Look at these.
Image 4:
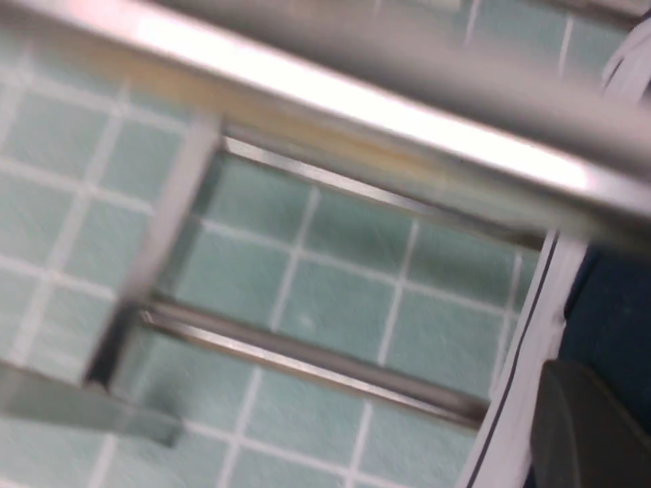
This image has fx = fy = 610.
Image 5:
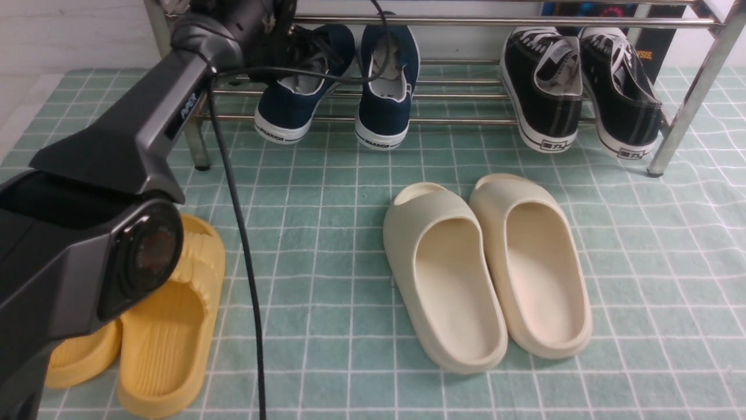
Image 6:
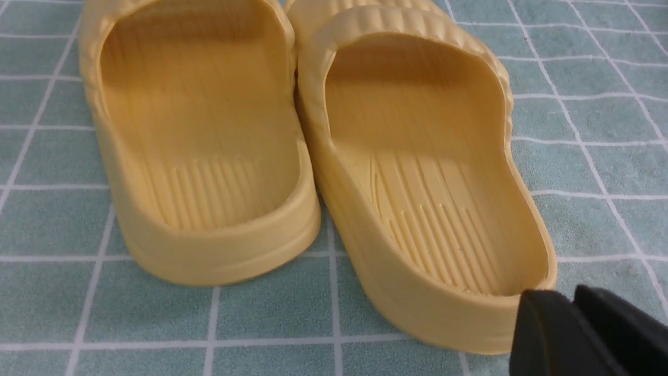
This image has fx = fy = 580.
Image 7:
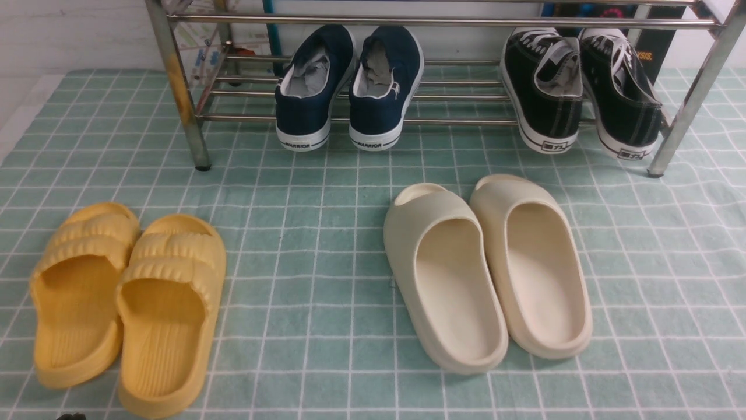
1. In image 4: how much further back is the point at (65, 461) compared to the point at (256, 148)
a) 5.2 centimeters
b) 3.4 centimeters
b) 3.4 centimeters
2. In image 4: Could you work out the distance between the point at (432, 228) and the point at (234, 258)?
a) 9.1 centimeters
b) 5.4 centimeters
a) 9.1 centimeters
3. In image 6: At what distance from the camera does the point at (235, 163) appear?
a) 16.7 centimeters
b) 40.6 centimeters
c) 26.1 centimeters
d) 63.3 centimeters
c) 26.1 centimeters
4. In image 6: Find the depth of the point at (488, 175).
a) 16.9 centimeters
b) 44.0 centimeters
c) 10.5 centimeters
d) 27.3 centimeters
d) 27.3 centimeters
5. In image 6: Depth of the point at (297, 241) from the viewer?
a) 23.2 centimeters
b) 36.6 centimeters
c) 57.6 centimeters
a) 23.2 centimeters
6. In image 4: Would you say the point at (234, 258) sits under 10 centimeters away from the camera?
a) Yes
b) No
b) No
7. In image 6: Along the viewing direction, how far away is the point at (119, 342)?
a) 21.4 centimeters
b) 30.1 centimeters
a) 21.4 centimeters
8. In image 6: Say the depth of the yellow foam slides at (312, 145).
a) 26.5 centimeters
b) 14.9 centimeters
a) 26.5 centimeters
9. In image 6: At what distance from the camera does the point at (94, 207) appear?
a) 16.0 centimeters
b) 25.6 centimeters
b) 25.6 centimeters
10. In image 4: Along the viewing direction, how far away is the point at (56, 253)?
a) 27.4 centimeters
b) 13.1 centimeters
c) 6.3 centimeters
a) 27.4 centimeters
